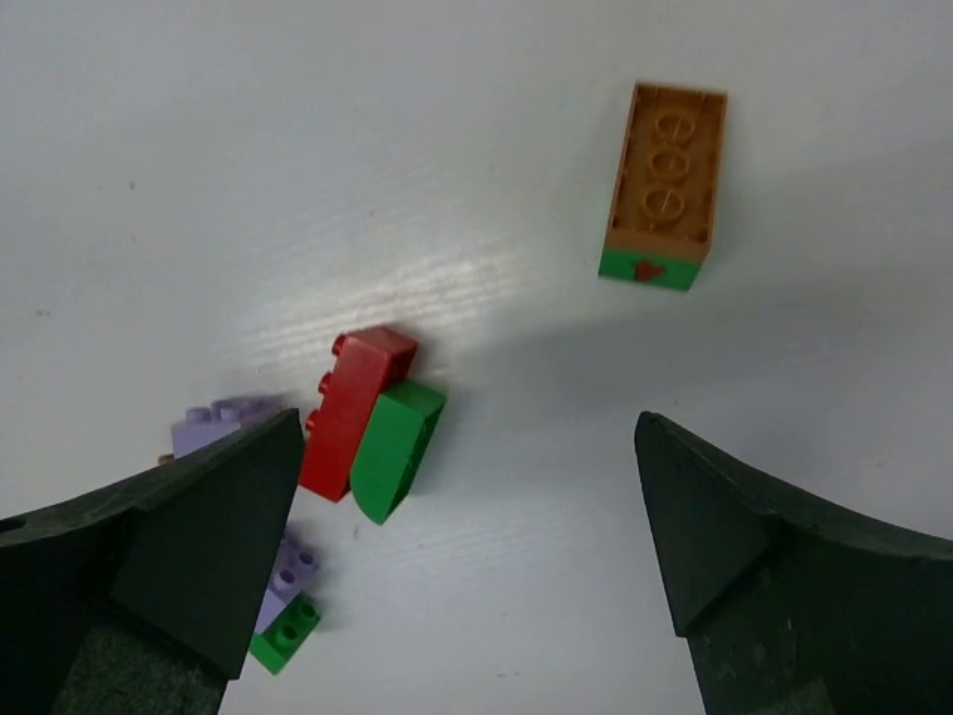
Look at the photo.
From the camera's view, which side of the gripper is the green lego located at [676, 274] on, left or right?
[1] right
[2] left
Answer:
1
If a visual-servo error is the pale purple lego located at [213, 423]'s pixel position minus the brown lego located at [666, 182]'s, does the x part of that error point left or right?
[1] left
[2] right
Answer:
1
Someone meant to say 'the left one' of the green lego located at [676, 274] and the pale purple lego located at [213, 423], as the camera sees them, but said 'the right one' by mistake. Which did they intend, the green lego located at [676, 274] or the pale purple lego located at [213, 423]?
[1] the green lego
[2] the pale purple lego
Answer:
2
Were the brown lego located at [666, 182] moved across to the gripper's other side, would it appear left of the gripper in the image?
[1] yes
[2] no
Answer:
1
